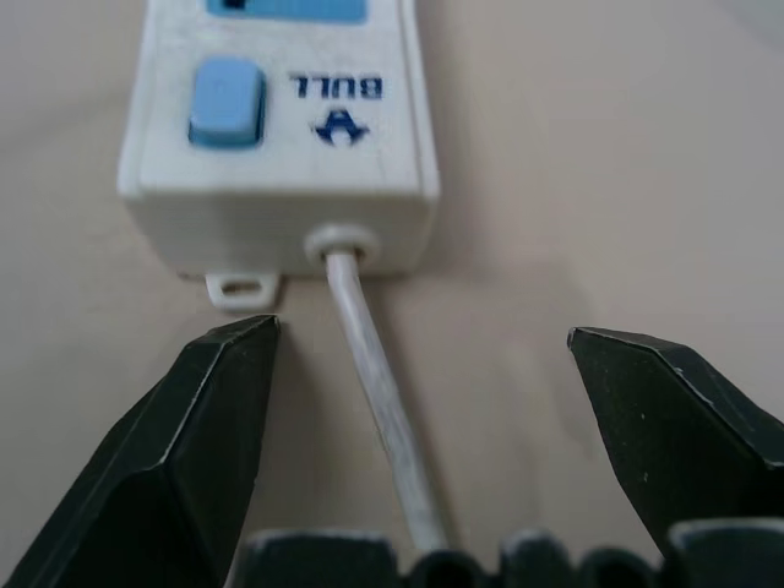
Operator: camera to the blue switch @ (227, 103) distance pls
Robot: 0.09 m
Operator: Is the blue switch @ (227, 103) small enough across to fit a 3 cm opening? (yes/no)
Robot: Yes
